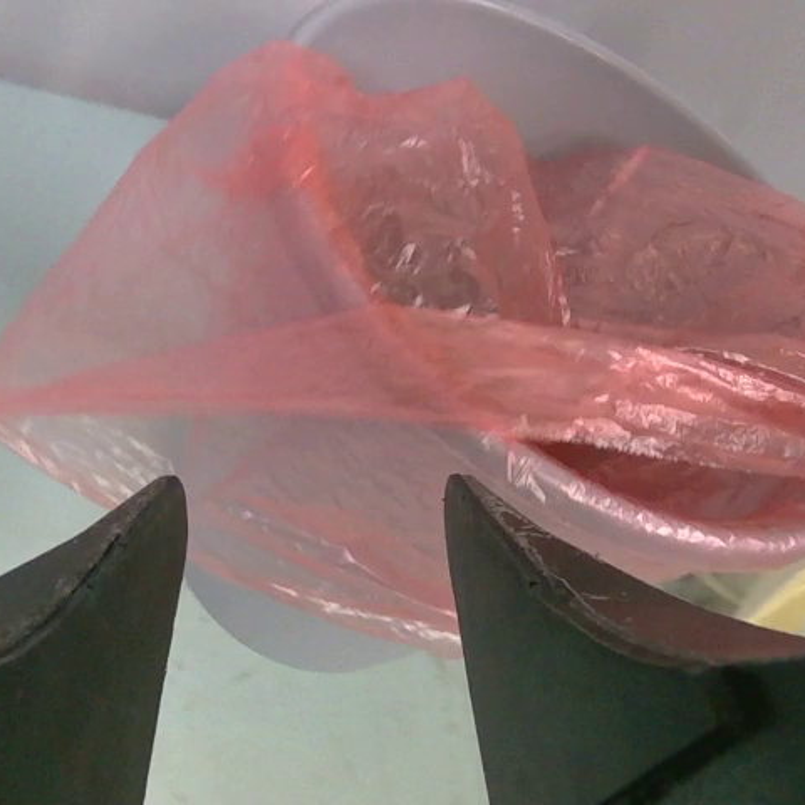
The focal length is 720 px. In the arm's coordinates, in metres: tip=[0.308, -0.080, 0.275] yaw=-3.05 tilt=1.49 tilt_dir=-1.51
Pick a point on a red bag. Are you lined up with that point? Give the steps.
Red bag: at (443, 337)
Going straight down, the gripper lands at: (139, 730)
Offset right in the image ≈ 0.034 m
Offset up in the image ≈ 0.047 m
Image right, in the arm's axes = (cos(yaw), sin(yaw)) = (cos(-3.05), sin(-3.05)) = (-0.996, -0.091)
Image up, in the arm's axes = (-sin(yaw), cos(yaw)) = (0.091, -0.996)
Move = offset right × image right + offset up × image up = 0.034 × (-0.996, -0.091) + 0.047 × (0.091, -0.996) = (-0.030, -0.050) m
New position = tip + move = (0.308, -0.080) + (-0.030, -0.050) = (0.278, -0.130) m
Distance to move = √((-0.030)² + (-0.050)²) = 0.058 m
Lined up (within 0.02 m)? 0.058 ≥ 0.02, so no
